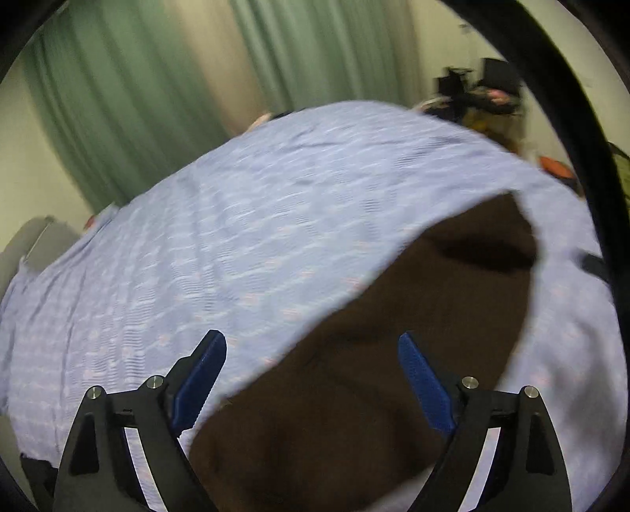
Input: Compared with pixel (465, 383), is pixel (294, 227) farther from the camera?
Output: Yes.
Input: how far away is pixel (320, 101) from the camera in this shot
Measure in centimetres.
Output: 157.8 cm.
Input: pixel (308, 366) further than 29 cm from cam
Output: No.
